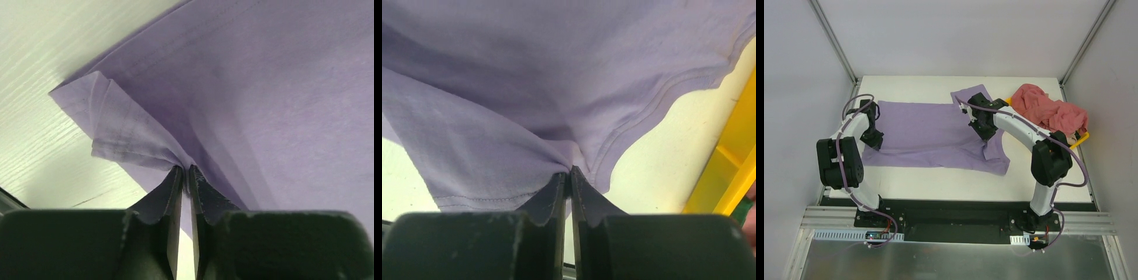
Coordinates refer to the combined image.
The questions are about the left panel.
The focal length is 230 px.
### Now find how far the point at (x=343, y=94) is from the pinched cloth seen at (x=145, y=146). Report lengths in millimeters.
I'd say 139 millimeters.

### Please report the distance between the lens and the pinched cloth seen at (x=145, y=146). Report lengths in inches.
About 7 inches.

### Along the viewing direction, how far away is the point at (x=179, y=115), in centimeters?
It's roughly 17 centimeters from the lens.

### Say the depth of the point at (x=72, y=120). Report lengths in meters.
Maybe 0.18 meters.

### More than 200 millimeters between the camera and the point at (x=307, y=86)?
nope

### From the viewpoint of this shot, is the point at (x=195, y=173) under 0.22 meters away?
yep

